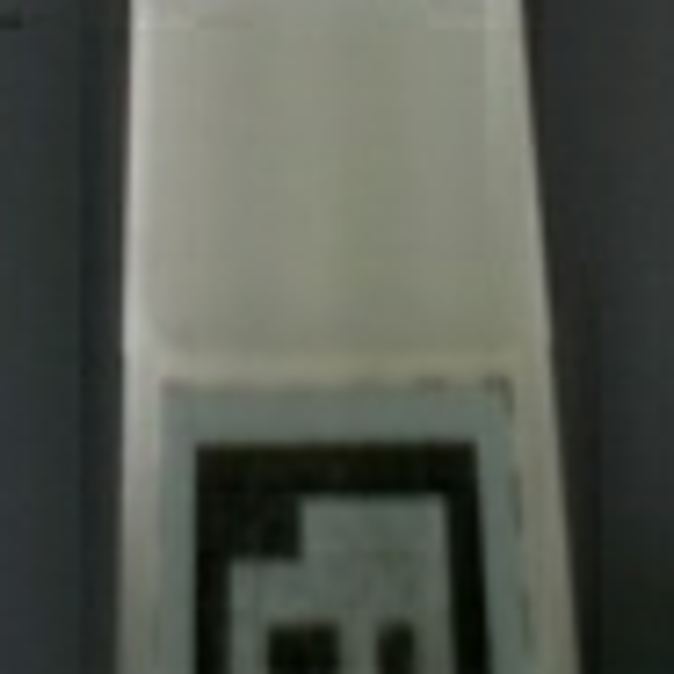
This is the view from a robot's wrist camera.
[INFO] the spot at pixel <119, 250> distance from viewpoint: 26.6 cm
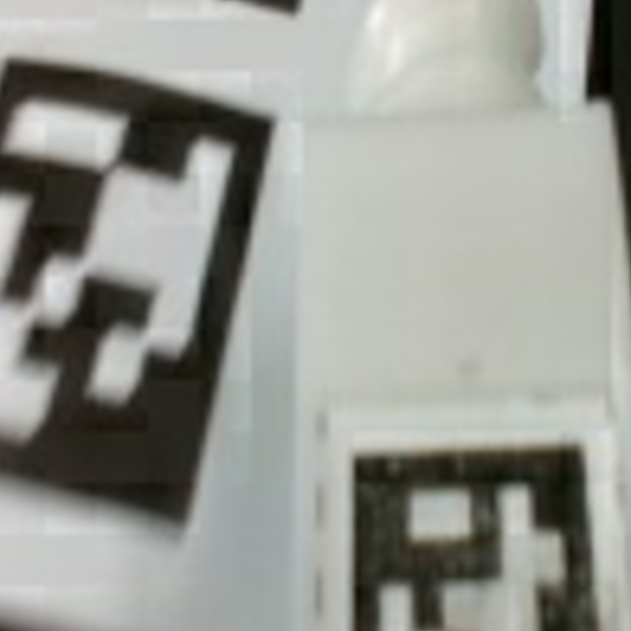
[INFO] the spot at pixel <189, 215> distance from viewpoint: 16.5 cm
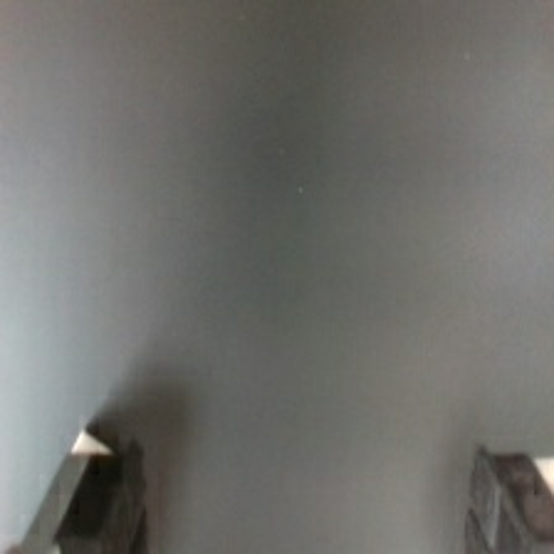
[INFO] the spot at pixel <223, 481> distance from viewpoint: 17.6 cm
